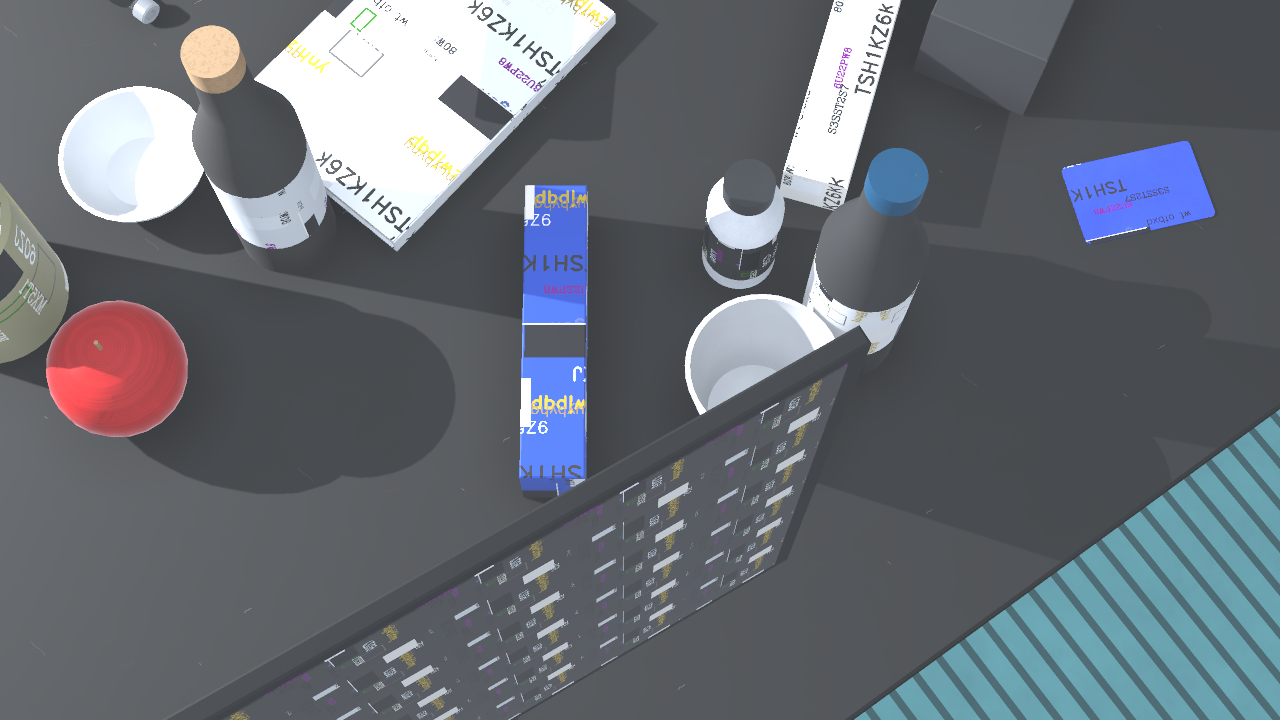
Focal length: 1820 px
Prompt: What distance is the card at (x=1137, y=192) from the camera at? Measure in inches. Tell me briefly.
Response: 45.5 inches or so.

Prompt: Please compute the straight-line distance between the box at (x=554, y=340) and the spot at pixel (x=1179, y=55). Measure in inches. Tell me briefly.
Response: Just about 18.1 inches.

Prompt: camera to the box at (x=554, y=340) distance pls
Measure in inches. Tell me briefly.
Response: Depth: 42.2 inches.

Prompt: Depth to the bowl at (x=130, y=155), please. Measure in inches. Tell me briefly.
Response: The depth is 45.5 inches.

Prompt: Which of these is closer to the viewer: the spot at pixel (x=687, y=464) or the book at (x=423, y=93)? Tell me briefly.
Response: Going with the spot at pixel (x=687, y=464).

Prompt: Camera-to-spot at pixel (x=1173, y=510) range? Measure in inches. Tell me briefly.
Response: Close to 78.6 inches.

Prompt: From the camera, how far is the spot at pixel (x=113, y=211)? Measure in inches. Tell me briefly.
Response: Roughly 44.6 inches from the viewpoint.

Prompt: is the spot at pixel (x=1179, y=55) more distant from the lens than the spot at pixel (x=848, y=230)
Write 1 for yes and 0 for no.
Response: 1

